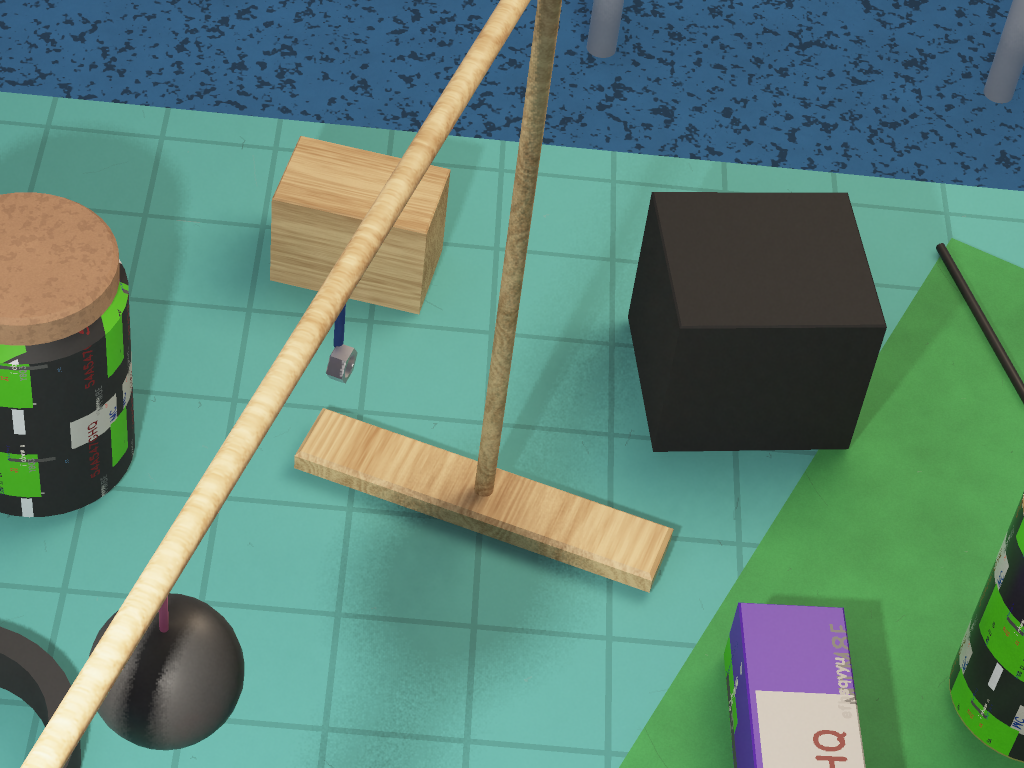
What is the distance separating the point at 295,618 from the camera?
0.90 meters

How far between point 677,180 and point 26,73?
1066mm

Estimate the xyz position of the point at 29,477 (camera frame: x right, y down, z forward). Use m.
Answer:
(-0.193, 0.037, 0.899)

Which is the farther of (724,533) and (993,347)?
(993,347)

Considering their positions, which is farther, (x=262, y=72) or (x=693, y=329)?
(x=262, y=72)

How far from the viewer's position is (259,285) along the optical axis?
1.03 m

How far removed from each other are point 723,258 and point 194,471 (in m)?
0.24

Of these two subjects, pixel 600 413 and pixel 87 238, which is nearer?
pixel 87 238

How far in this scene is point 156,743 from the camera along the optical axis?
563 millimetres

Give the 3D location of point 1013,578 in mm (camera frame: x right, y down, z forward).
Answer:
(186, 72, 832)

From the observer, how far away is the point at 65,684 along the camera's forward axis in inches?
33.20

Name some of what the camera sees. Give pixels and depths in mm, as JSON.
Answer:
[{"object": "nut", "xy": [341, 363], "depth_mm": 628}, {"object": "block", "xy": [334, 210], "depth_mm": 990}]

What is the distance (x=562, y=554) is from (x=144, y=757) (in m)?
0.19

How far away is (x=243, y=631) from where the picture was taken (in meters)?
0.90

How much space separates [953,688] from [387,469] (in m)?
0.25

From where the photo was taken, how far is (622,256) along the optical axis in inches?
41.87

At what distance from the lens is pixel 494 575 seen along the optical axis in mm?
928

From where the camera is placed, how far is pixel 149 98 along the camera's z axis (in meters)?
2.01
